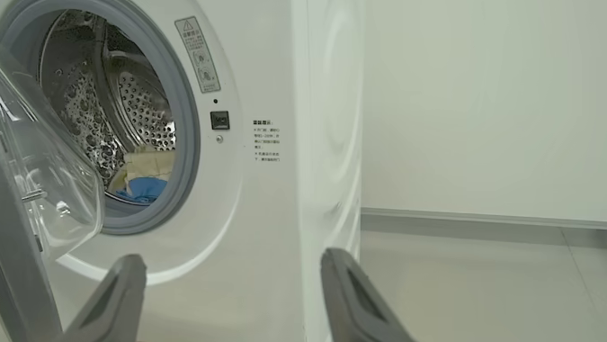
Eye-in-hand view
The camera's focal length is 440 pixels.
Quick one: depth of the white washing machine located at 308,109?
48.6 cm
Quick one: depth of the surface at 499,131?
105.2 cm
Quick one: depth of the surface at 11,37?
52.5 cm
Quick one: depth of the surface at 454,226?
123.5 cm
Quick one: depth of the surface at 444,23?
100.0 cm
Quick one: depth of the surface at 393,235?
119.5 cm
